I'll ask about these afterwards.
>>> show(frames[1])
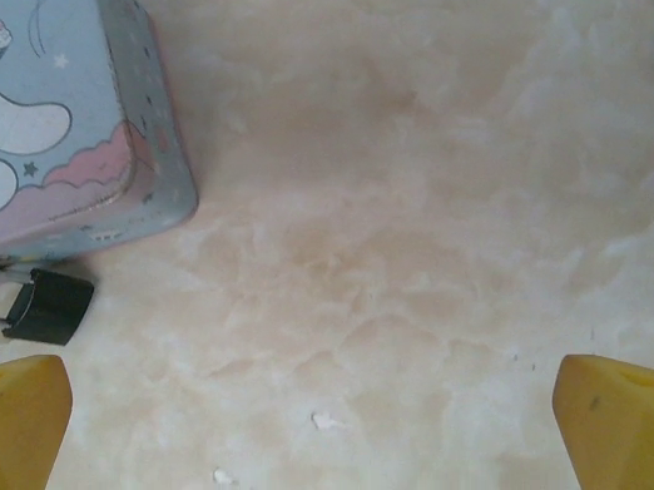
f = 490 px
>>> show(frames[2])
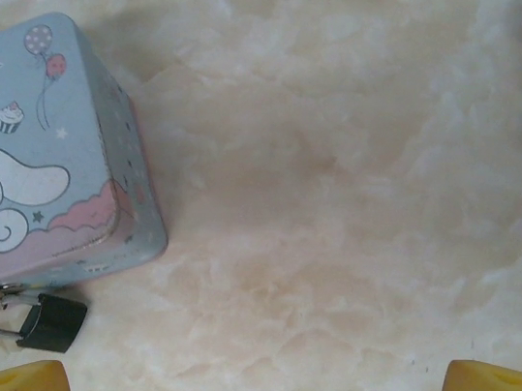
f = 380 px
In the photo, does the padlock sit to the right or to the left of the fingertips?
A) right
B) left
B) left
